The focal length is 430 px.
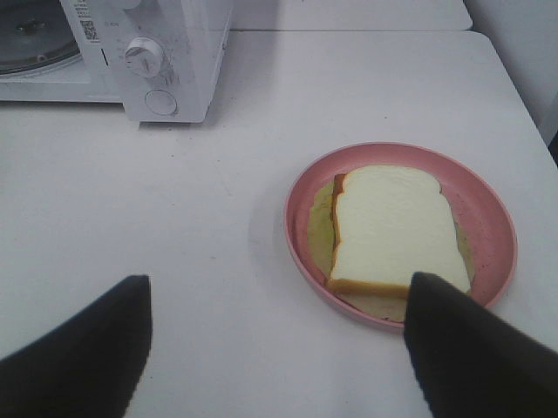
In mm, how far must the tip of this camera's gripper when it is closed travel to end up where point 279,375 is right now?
244

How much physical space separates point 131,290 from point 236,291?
0.29 metres

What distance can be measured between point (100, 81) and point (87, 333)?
45.8cm

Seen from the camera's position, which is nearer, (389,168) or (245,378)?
(245,378)

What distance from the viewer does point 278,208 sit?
449 millimetres

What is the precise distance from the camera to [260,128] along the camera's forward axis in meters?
0.54

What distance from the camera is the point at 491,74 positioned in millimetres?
598

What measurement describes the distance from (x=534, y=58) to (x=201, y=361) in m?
0.55

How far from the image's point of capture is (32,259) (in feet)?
1.37

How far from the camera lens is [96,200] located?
0.46 metres

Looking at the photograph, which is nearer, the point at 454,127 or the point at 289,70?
the point at 454,127

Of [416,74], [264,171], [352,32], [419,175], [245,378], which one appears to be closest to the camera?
[245,378]

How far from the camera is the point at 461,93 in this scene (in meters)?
0.57

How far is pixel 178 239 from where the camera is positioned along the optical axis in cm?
42.6

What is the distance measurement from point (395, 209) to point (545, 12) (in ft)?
1.23

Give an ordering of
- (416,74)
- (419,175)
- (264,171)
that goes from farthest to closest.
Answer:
(416,74) → (264,171) → (419,175)

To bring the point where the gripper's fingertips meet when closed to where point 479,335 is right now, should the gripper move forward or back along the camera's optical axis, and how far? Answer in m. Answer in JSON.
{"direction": "back", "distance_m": 0.035}

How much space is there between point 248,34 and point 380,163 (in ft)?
1.13

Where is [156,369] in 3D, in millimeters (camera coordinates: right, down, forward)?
(-96, 140, 344)

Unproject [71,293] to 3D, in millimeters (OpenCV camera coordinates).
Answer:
(-184, 91, 391)

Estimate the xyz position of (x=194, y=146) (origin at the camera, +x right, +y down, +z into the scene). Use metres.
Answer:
(-0.100, -0.053, 0.516)

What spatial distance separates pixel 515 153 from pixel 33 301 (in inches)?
20.32

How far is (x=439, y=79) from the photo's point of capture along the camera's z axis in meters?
0.59

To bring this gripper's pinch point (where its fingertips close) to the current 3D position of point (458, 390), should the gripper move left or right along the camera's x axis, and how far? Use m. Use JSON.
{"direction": "right", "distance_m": 0.038}

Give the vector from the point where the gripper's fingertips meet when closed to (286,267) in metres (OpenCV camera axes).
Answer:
(0.007, 0.039, 0.281)

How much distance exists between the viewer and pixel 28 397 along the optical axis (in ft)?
0.21

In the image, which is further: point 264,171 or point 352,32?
point 352,32
